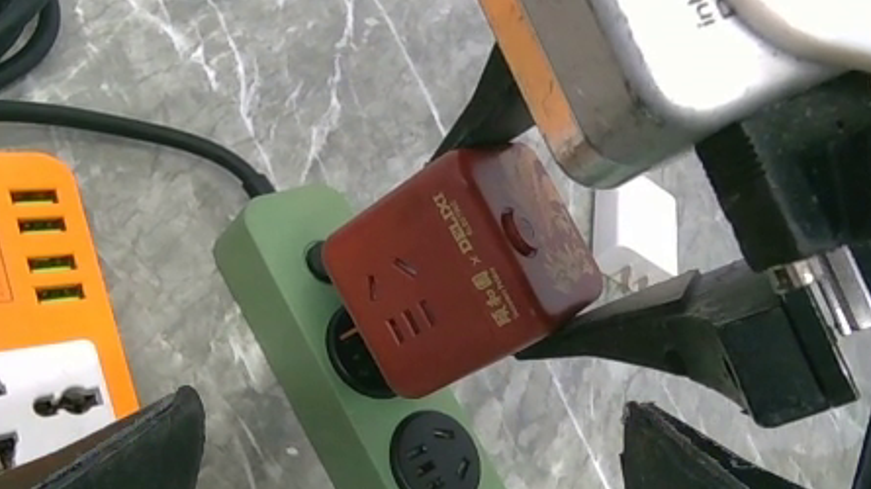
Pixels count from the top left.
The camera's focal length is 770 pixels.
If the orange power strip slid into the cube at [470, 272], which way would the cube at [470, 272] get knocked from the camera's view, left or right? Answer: right
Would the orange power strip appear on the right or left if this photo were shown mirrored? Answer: right
